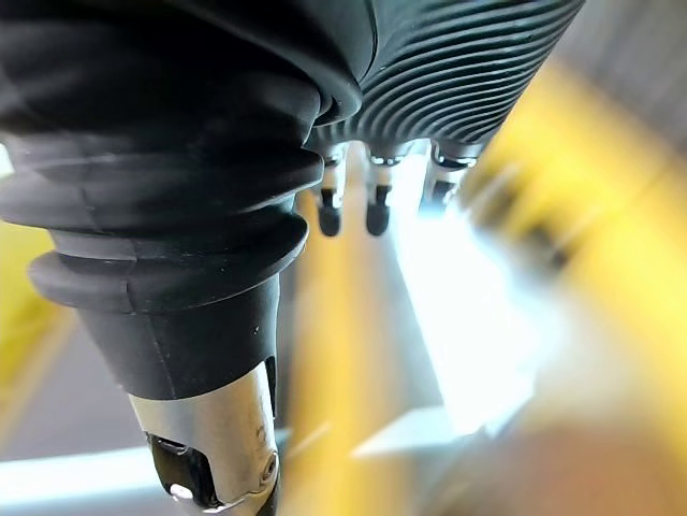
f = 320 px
Seen from the camera, of the spot at pixel (492, 119) and the spot at pixel (292, 240) the further one is the spot at pixel (492, 119).
Seen from the camera, of the spot at pixel (96, 227) and the spot at pixel (415, 99) the further one is the spot at pixel (415, 99).
The camera is separated from the spot at pixel (212, 447) by 69mm.
The scene depth at the spot at pixel (185, 479) is 67mm.
Measured from the camera, the spot at pixel (259, 409) is 77mm away.
The distance of the spot at pixel (259, 409) from the spot at pixel (185, 479) is about 20mm.
